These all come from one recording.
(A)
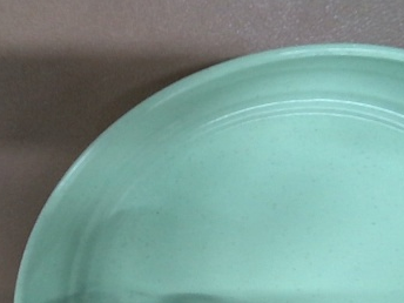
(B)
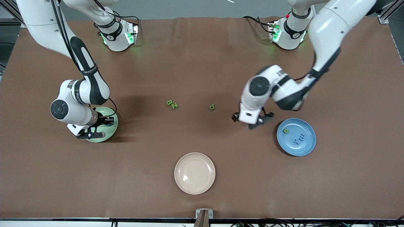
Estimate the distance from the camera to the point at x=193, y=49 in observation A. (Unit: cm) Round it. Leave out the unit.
15
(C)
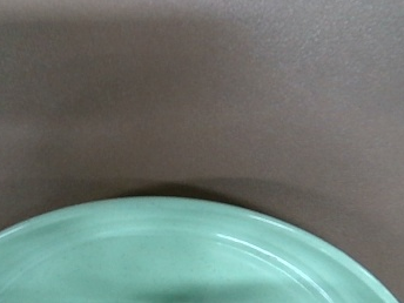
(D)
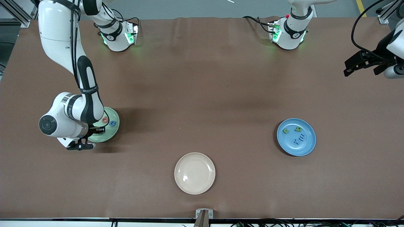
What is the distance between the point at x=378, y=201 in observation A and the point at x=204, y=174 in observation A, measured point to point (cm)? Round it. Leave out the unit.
6
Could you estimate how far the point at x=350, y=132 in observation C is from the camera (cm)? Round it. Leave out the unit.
15
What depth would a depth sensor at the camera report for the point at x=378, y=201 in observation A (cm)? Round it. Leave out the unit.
16
